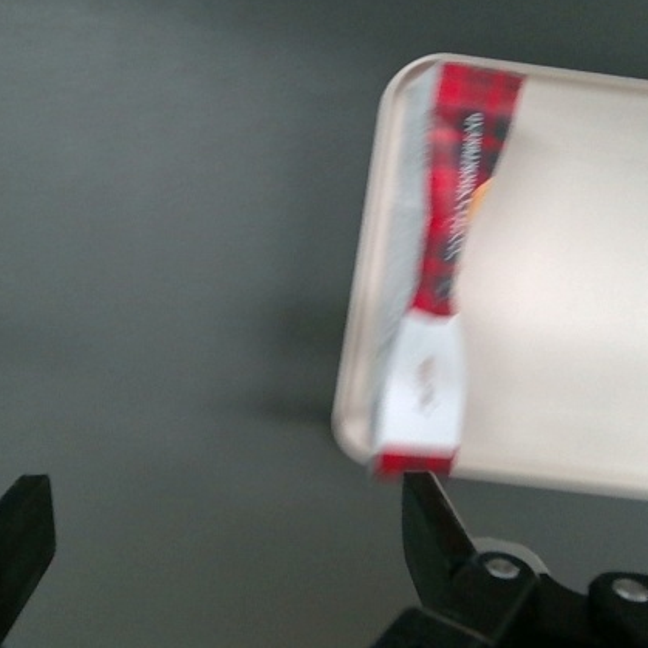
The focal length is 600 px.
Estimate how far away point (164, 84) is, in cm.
37.6
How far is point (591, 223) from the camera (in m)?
0.383
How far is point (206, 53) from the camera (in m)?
0.373
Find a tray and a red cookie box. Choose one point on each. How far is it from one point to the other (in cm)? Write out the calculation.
Tray: pixel (636, 294), depth ≈ 39.0 cm
Red cookie box: pixel (441, 279), depth ≈ 29.1 cm
Difference across the image ≈ 15.7 cm
Depth difference = 39.0 − 29.1 = 9.9 cm
Straight-line distance = √(difference across the image² + depth difference²) = √(15.7² + 9.9²) = 18.6 cm
